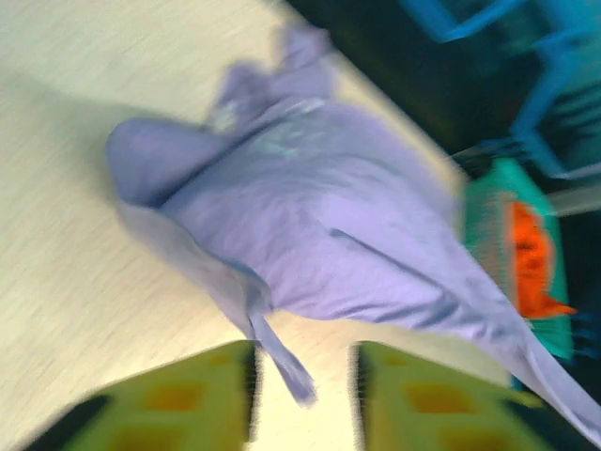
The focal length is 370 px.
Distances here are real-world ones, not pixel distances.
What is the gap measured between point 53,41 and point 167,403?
397 mm

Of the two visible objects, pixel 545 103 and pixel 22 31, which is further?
pixel 545 103

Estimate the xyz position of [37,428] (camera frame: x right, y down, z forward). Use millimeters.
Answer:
(-195, 151, 268)

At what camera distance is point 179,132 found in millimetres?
390

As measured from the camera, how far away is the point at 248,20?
1.691 ft

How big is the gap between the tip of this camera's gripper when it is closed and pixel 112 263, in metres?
0.290

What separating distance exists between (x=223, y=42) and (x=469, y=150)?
1.891 ft

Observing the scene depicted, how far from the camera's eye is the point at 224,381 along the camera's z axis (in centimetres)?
6.8

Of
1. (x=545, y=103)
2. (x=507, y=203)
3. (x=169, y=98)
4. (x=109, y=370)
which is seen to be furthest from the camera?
(x=507, y=203)

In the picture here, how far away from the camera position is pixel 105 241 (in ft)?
1.078

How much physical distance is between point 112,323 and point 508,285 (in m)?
0.602

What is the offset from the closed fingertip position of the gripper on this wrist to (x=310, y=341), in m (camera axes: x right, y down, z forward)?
(0.011, 0.110, 0.358)

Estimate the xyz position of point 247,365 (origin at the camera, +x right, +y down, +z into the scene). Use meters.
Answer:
(-0.011, 0.029, 0.077)

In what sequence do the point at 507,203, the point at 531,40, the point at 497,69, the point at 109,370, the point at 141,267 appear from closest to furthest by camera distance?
the point at 109,370, the point at 141,267, the point at 531,40, the point at 497,69, the point at 507,203

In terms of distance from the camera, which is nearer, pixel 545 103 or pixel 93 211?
pixel 93 211

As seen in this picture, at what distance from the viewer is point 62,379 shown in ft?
0.932

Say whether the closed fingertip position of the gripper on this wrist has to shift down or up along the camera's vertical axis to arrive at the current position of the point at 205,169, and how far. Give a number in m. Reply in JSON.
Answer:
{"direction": "up", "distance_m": 0.094}

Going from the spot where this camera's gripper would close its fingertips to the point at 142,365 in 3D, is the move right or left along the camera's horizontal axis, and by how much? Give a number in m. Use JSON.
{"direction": "left", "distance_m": 0.142}

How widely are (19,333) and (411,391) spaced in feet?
1.037

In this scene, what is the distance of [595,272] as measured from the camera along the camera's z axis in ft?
2.565

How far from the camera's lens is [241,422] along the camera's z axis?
0.237 feet

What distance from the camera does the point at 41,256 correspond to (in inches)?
11.60

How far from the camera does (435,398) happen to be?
0.070 m

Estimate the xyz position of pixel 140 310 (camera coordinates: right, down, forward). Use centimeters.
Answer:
(-14.7, 7.8, 33.3)

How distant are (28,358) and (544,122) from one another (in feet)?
2.790

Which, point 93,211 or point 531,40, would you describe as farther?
point 531,40

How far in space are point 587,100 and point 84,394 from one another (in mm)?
841
